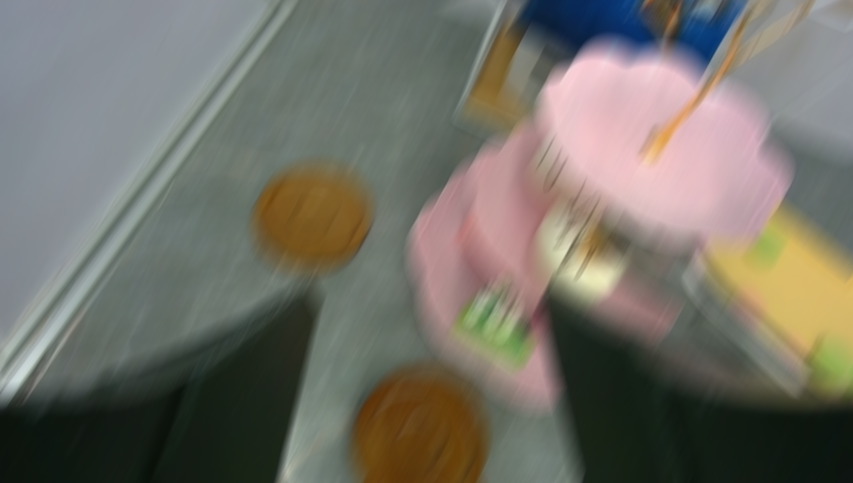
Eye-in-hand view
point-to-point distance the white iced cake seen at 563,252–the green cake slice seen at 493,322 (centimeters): 11.9
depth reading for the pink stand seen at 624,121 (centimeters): 28.2
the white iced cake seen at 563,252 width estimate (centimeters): 5.2
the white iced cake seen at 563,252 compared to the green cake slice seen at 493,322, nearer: white iced cake
